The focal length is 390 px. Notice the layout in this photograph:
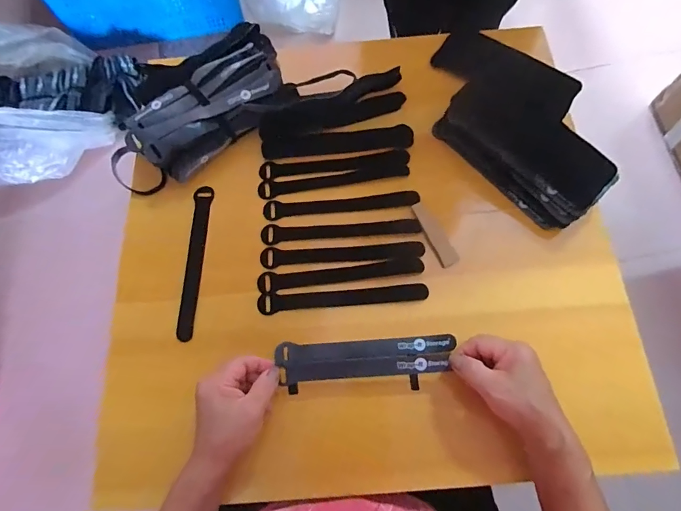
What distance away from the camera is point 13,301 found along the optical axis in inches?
40.02

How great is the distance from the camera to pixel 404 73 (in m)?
0.54

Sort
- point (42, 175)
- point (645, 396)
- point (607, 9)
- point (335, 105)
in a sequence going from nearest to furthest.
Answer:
point (645, 396)
point (335, 105)
point (42, 175)
point (607, 9)

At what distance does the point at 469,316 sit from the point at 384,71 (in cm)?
34.8

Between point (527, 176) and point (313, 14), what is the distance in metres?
0.90

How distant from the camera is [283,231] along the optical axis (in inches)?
19.31

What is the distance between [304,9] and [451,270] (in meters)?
0.99

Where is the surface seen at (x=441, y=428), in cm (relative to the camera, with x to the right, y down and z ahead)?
(10.5, 17.8, 40.3)

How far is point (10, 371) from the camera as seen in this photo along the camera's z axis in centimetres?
100.5

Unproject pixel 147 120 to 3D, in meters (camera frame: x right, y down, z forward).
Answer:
(-0.238, -0.166, 0.482)

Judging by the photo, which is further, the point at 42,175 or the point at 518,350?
the point at 42,175

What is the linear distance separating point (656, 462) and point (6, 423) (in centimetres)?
134.7

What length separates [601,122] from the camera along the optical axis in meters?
1.39

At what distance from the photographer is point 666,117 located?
106.2 centimetres

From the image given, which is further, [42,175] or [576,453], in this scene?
[42,175]

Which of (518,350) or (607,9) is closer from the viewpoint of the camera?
(518,350)

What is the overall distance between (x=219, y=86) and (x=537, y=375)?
498 millimetres

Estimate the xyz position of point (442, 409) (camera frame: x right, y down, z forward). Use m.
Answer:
(0.107, 0.162, 0.411)

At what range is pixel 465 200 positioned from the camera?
49.6cm

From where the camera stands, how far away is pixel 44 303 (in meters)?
1.06

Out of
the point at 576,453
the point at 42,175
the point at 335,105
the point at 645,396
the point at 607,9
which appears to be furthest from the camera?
the point at 607,9

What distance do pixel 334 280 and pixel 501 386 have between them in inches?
8.42

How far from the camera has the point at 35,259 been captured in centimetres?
105.4
